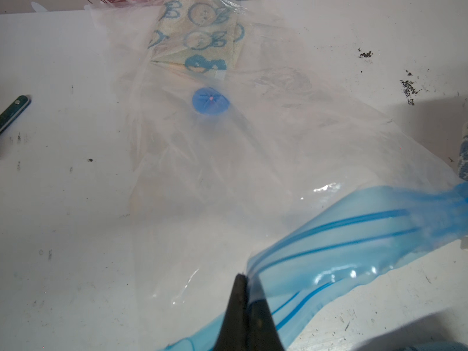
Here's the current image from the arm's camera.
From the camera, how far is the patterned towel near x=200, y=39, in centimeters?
33.0 centimeters
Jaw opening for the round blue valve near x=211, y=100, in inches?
2.1 inches
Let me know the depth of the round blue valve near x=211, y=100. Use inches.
11.7 inches
